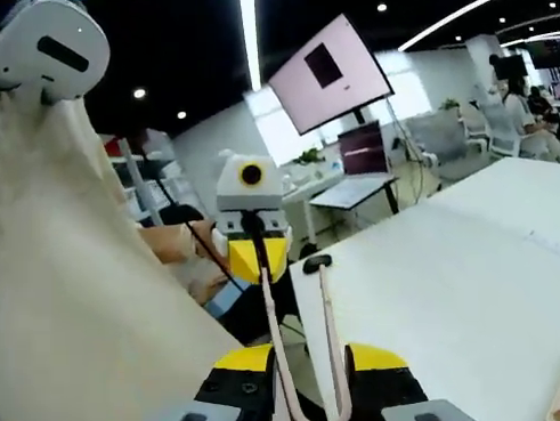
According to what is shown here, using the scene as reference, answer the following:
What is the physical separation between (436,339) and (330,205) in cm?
71.0

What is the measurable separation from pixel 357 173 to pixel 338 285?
0.661 metres

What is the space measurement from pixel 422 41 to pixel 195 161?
5.795 m

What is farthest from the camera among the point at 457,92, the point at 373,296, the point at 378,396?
the point at 457,92

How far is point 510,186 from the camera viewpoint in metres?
0.564

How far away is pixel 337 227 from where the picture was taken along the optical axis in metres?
2.744

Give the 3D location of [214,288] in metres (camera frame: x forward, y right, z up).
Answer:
(1.089, -0.318, -0.362)

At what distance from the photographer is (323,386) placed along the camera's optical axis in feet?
1.069

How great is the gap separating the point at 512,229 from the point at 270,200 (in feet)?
1.970

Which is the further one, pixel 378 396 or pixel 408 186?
pixel 408 186

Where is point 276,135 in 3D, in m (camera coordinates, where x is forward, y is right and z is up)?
(4.621, -0.091, 1.483)

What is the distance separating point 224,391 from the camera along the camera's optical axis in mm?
60

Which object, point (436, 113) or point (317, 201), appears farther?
point (436, 113)

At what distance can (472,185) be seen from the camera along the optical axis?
2.370ft

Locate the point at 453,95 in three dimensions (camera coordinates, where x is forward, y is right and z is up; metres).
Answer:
(4.139, 3.904, 2.868)

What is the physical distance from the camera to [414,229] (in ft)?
2.167

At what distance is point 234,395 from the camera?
0.192 feet

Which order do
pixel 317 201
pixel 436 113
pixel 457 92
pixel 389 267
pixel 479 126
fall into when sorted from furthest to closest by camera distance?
pixel 457 92, pixel 479 126, pixel 436 113, pixel 317 201, pixel 389 267

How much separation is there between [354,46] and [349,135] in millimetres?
470

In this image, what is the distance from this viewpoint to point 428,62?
410.1cm

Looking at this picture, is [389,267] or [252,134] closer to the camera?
[389,267]

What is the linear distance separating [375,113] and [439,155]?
10.205ft

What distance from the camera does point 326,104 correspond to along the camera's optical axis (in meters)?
0.944
